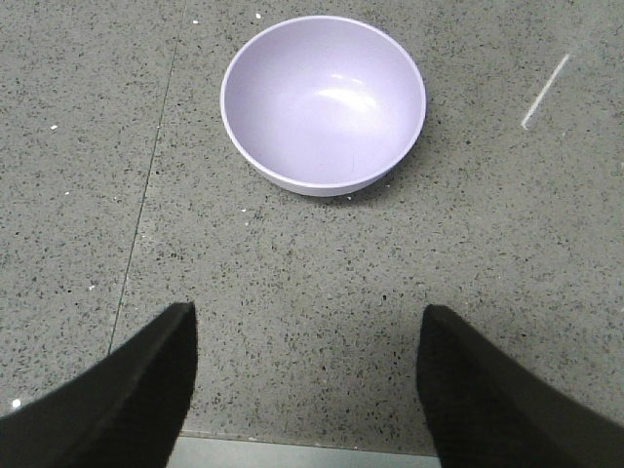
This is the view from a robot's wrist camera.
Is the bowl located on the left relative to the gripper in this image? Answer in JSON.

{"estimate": false}

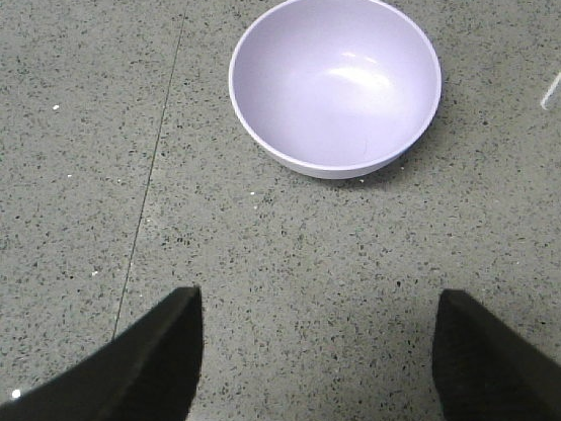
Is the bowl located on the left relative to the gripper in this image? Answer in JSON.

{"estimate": false}

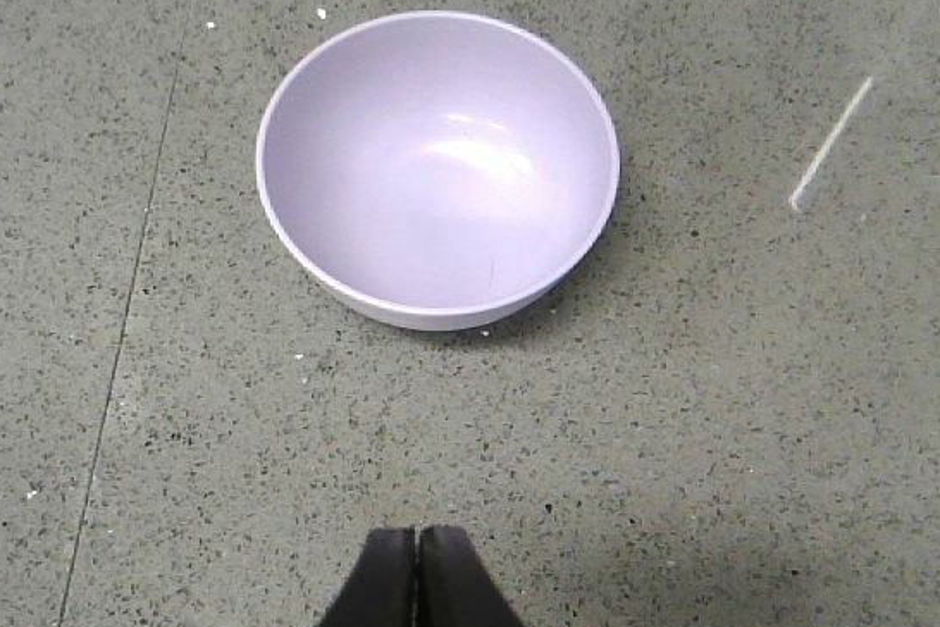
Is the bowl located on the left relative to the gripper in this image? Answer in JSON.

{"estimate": false}

